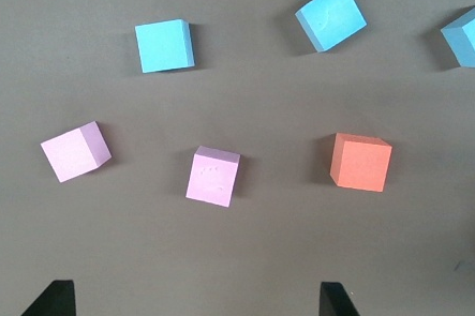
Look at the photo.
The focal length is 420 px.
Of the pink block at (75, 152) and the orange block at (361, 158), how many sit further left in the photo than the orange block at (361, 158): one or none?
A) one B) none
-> A)
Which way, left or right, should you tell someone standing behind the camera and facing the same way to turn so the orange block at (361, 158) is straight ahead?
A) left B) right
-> B)
